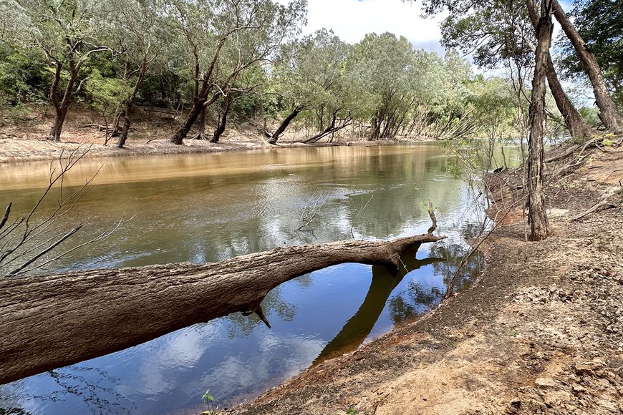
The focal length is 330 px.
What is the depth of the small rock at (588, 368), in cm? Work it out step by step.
Edge pixels: (574, 367), (603, 367)
Physical size ≈ 20.6 cm
Size in the image = 603 - 574 = 29 px
Distance from the camera = focal length × physical size / size in the image = 330 × 20.6 / 29 = 234.4 cm
